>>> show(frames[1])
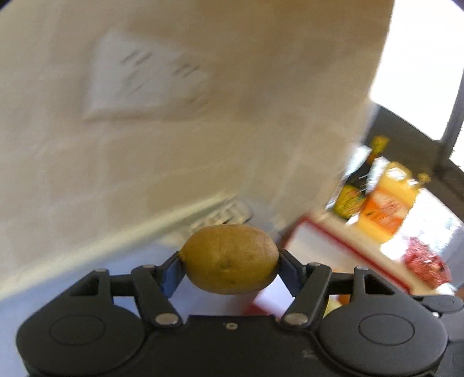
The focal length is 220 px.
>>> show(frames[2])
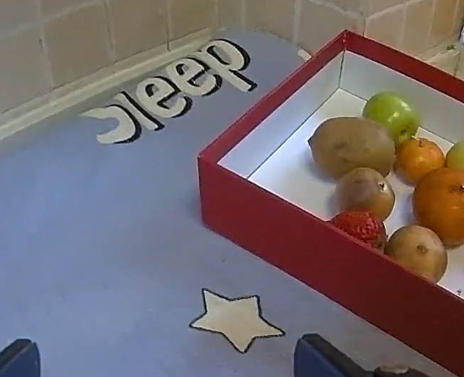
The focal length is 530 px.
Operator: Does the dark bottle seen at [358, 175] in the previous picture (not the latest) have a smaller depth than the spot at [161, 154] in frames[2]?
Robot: no
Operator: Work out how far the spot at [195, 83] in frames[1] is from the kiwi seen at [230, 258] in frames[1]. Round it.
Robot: 0.24 m
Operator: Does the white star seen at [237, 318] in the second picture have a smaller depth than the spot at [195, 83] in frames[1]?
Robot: no
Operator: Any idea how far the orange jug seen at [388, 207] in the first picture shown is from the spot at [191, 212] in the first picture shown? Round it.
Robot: 0.52 m
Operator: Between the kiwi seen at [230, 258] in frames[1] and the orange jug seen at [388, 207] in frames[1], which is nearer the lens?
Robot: the kiwi
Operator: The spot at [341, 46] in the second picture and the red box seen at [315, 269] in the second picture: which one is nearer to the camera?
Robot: the red box seen at [315, 269] in the second picture
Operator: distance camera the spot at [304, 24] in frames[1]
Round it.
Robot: 0.31 m
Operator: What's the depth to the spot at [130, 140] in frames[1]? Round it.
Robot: 0.24 m
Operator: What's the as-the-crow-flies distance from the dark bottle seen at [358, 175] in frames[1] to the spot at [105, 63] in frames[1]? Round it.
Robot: 0.61 m
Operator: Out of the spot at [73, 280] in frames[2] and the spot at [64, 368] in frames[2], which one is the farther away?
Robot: the spot at [73, 280] in frames[2]
